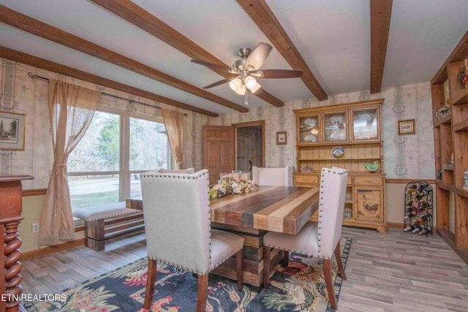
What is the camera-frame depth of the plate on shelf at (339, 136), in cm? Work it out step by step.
Edge pixels: (329, 137), (346, 137)
Real size across the view ~ 29.1 cm
Size in the image = 346 - 329 = 17 px
Focal length ~ 230 px
Distance = focal length * real size / size in the image = 230 * 29.1 / 17 = 393.7 cm
